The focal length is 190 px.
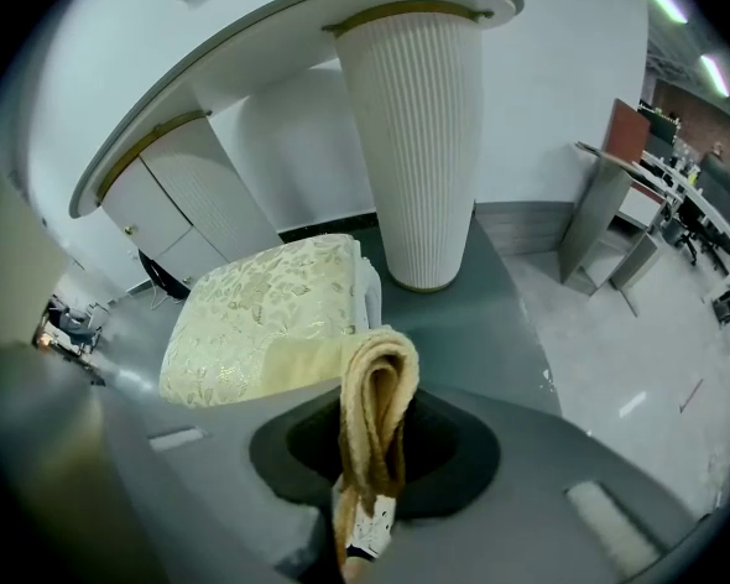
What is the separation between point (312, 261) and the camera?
23.2 centimetres

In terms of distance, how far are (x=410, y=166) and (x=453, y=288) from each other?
46.0cm

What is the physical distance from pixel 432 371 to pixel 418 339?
108 mm

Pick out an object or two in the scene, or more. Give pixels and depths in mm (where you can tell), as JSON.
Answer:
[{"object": "cloth", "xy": [377, 396]}, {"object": "white ribbed pedestal", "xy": [413, 144], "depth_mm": 272}, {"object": "seat", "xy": [264, 316], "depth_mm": 201}]

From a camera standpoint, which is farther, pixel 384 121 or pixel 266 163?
pixel 266 163

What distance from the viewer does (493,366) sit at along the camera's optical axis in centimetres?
45.7

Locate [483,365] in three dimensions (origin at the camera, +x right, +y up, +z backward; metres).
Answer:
(0.342, -0.219, -0.468)

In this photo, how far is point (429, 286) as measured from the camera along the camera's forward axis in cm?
61.6

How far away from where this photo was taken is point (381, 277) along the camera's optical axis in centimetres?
73.7

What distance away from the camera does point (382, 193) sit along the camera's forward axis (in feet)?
1.356

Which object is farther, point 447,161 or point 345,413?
point 447,161

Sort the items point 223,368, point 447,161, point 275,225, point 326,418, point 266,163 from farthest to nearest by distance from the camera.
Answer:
1. point 275,225
2. point 266,163
3. point 447,161
4. point 223,368
5. point 326,418

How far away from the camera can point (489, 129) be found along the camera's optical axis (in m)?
0.506

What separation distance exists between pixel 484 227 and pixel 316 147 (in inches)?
35.56

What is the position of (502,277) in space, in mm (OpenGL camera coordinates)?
(523, 51, -603)

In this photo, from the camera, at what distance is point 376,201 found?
469mm

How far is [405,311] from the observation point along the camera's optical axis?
2.076 feet

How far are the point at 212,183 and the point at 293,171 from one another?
410 mm
